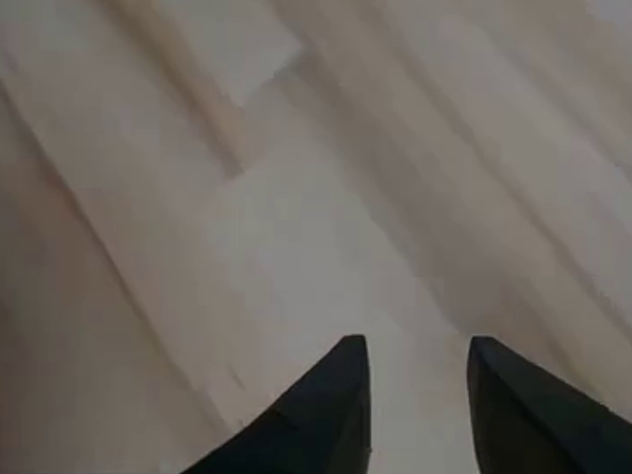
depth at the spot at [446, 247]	23.1 centimeters
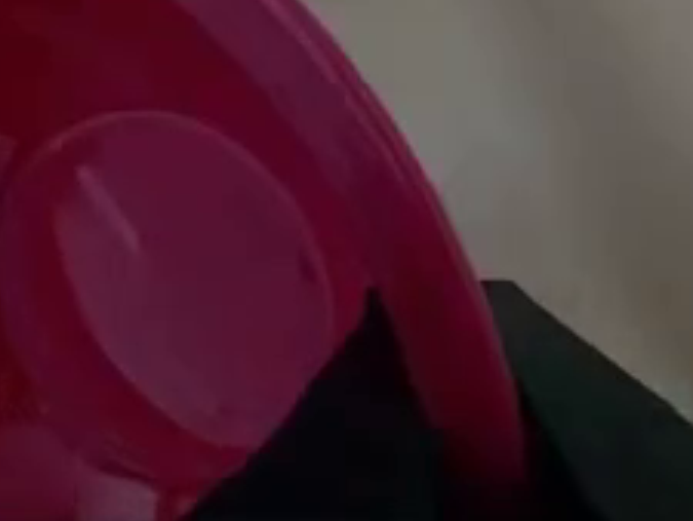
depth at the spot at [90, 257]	13.7 centimeters
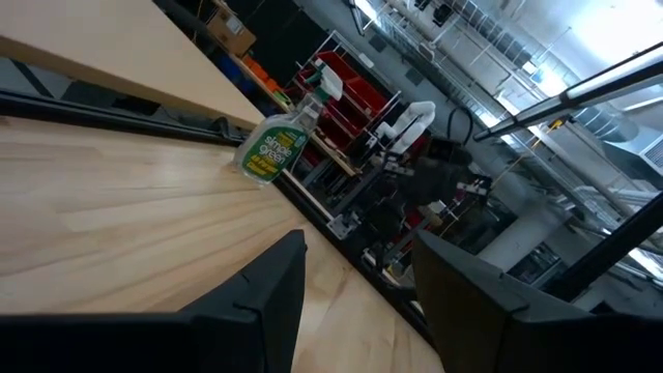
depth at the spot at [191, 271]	36.0 centimeters
